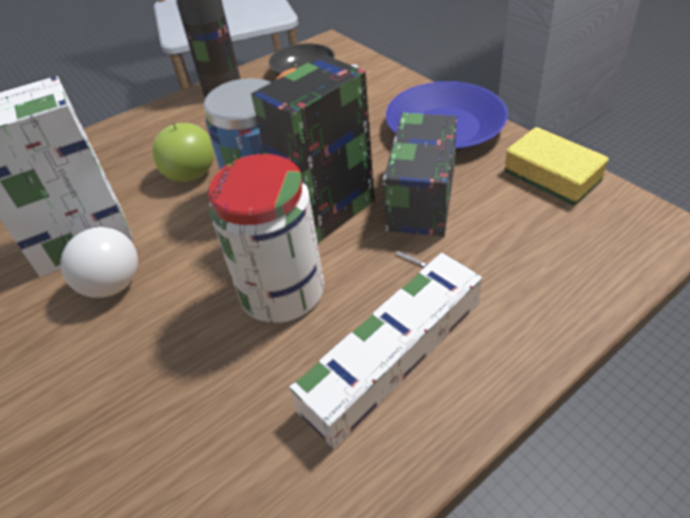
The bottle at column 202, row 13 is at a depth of 705 mm.
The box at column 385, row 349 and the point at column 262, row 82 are 306 mm apart.
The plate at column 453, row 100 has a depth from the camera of 729 mm.
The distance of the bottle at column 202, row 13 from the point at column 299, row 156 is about 343 mm.
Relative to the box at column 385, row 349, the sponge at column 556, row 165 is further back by 140 mm.
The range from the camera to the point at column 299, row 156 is 495 mm.
